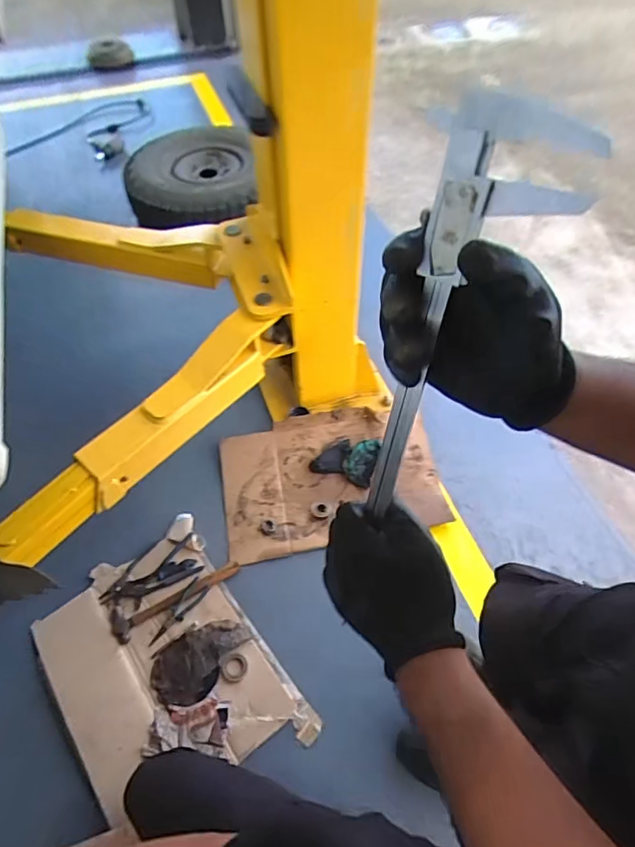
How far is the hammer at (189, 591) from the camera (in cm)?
129.3
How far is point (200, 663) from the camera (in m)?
1.200
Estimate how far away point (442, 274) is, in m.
0.322
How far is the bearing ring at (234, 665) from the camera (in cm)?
120.1
